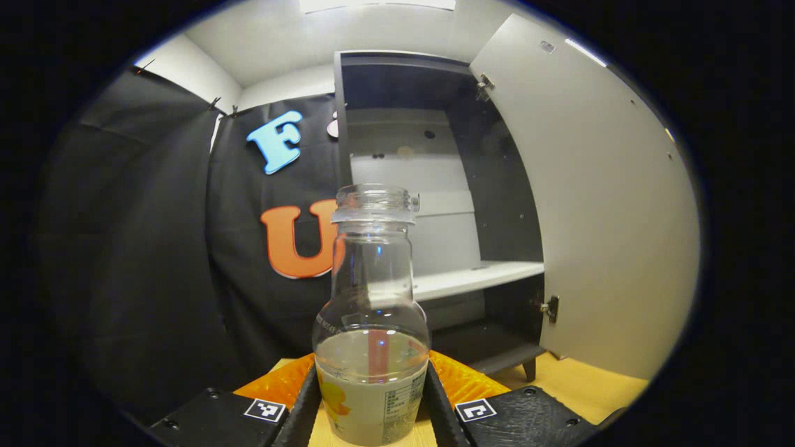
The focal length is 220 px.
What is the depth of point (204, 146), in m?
0.587
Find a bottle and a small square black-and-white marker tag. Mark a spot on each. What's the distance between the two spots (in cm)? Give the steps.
Bottle: at (371, 332), depth ≈ 9.4 cm
Small square black-and-white marker tag: at (474, 410), depth ≈ 6.2 cm
Difference across the image ≈ 5.3 cm
Depth difference = 9.4 - 6.2 = 3.2 cm
Total distance = sqrt(difference across the image^2 + depth difference^2) = sqrt(5.3^2 + 3.2^2) = 6.2 cm
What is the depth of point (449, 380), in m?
0.099
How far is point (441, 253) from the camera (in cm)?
56.2
